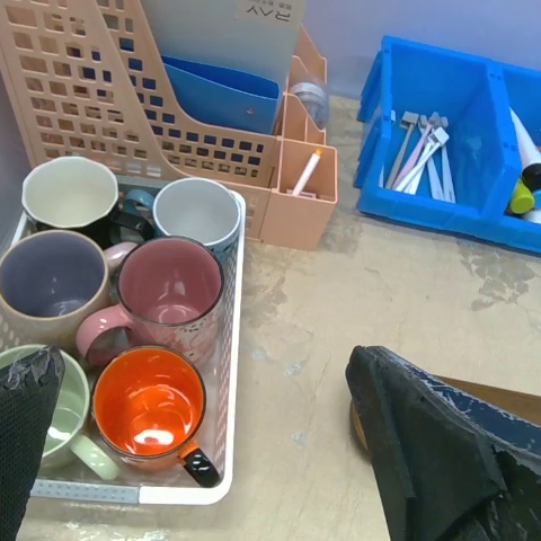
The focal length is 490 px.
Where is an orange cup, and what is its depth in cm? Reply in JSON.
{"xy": [150, 388], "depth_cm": 43.1}
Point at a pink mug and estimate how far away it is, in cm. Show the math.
Pixel: (170, 281)
Edges: (149, 240), (149, 344)
Size in pixels = 344 − 240 = 104 px
Physical size ≈ 8.7 cm
Depth = focal length × physical size ÷ size in pixels = 490 × 8.7 ÷ 104 = 41.0 cm
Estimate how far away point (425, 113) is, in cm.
70.8
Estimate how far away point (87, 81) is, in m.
0.408
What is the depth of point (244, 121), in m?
0.523
